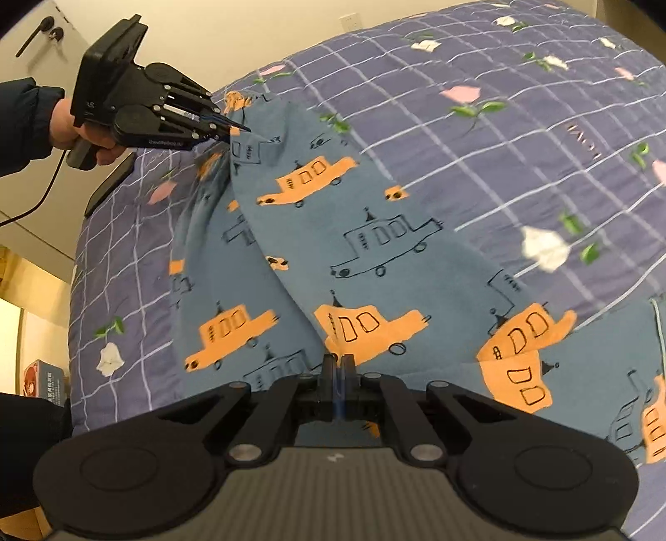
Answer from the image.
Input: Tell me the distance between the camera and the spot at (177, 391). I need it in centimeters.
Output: 24.1
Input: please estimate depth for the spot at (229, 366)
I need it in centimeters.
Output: 23.4
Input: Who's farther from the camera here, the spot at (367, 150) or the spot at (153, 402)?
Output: spot at (367, 150)
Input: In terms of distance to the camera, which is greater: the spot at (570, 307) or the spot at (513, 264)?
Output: spot at (513, 264)
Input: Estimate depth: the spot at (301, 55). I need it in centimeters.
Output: 42.0
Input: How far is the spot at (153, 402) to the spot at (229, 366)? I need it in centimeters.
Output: 9.9
